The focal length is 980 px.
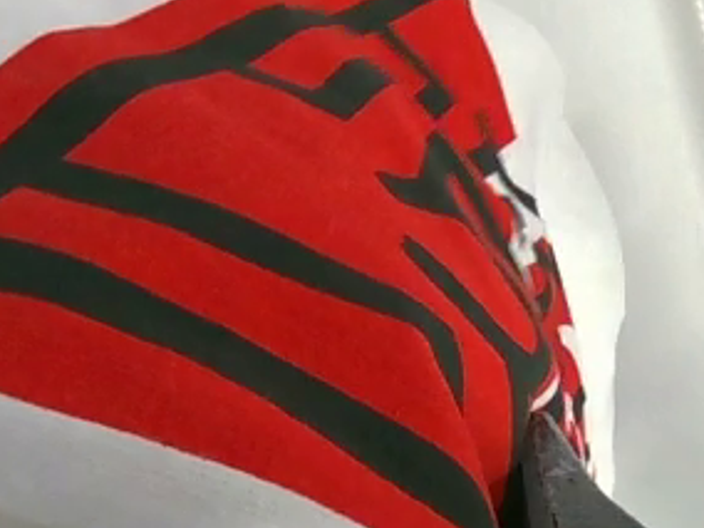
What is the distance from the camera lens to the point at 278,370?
3.89 inches

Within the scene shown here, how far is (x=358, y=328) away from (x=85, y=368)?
0.03 meters

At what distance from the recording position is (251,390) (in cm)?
9.6

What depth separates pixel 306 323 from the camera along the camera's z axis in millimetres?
105

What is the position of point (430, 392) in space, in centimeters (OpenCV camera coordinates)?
(0.8, 1.4, 10.4)

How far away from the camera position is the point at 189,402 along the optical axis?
3.64 inches

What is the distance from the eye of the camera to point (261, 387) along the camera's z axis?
0.10 meters

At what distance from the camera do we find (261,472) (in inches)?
3.47

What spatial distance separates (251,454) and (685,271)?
1.858ft

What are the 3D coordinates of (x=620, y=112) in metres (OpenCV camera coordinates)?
(0.162, -0.092, 0.590)

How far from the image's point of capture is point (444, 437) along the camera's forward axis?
0.10 meters

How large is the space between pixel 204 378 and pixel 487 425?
0.111ft

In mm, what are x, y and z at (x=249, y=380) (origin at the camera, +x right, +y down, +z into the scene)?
(-10, 11, 97)

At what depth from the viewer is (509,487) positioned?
112 mm

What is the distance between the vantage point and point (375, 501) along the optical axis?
0.09 meters
